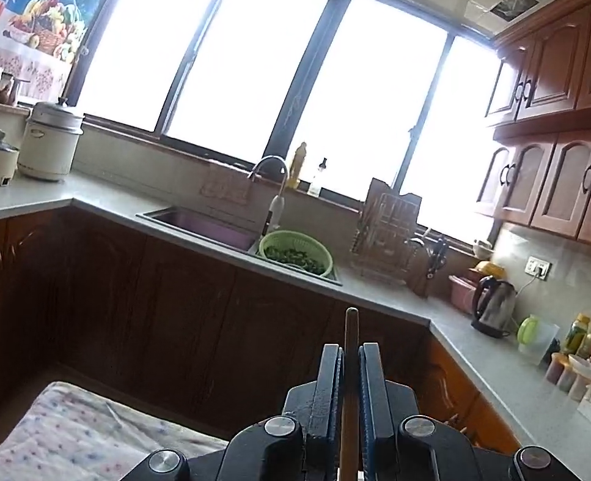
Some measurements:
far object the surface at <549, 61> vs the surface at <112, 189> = surface at <112, 189>
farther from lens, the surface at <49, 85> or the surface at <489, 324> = surface at <49, 85>
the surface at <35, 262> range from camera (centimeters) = 111
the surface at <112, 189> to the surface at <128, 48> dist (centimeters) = 93
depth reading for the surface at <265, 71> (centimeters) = 191
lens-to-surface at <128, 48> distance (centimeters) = 187
